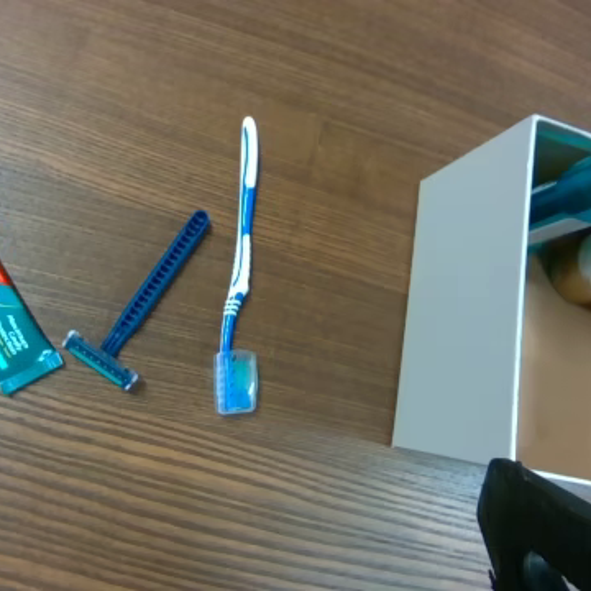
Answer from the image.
How far is the blue disposable razor at (100, 358) laterally from where the fingertips are?
a. 0.07 m left b. 0.07 m right
a
The Colgate toothpaste tube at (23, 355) sits on which side of the fingers, left or right?
a. left b. right
a
How far is the blue disposable razor at (100, 358) beyond where the jaws currently end, along the gripper axis?
a. 0.18 m b. 0.06 m c. 0.13 m d. 0.09 m
a
Compute the distance along the gripper's forward axis from the finger tips to the Colgate toothpaste tube.
a. 0.24 m b. 0.17 m c. 0.49 m d. 0.35 m
b
